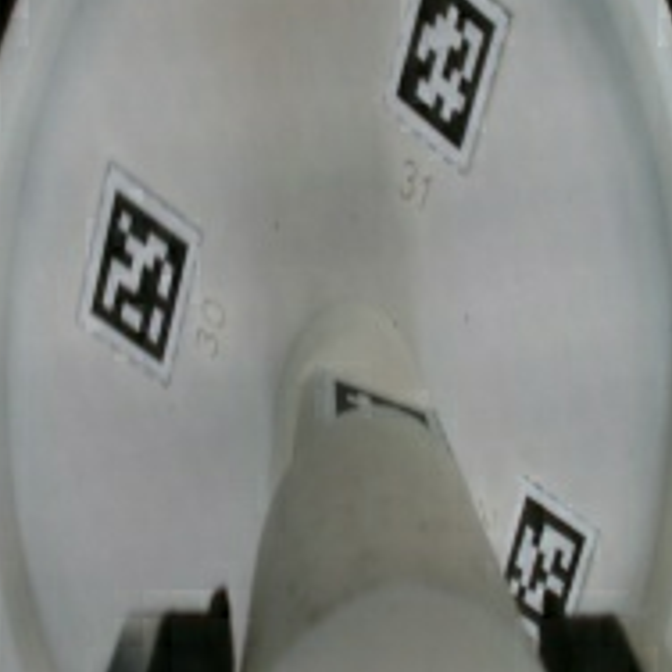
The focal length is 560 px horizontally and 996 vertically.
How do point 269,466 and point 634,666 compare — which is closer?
point 634,666

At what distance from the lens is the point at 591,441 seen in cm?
16.3

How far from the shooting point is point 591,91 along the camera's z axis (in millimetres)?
152

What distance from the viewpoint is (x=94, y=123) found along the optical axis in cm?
14.7

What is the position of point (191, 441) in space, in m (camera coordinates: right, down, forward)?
(-0.040, 0.017, 0.158)

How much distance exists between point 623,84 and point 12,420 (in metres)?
0.17

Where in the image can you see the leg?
(391, 552)

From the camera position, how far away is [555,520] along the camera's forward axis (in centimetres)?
16.5

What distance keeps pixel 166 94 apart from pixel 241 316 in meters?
0.04

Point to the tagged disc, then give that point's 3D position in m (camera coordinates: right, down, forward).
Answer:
(266,141), at (-0.018, -0.029, 0.150)

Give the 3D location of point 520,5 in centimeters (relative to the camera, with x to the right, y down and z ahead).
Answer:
(4.9, -4.9, 15.0)

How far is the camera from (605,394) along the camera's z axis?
0.531 ft

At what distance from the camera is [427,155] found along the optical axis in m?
0.15

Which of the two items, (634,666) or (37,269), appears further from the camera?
(37,269)

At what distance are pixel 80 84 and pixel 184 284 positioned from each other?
3.7cm

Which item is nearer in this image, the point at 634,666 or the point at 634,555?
the point at 634,666

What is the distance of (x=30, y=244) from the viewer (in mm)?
149

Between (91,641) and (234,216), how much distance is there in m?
0.08

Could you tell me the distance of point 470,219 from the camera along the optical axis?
0.510ft
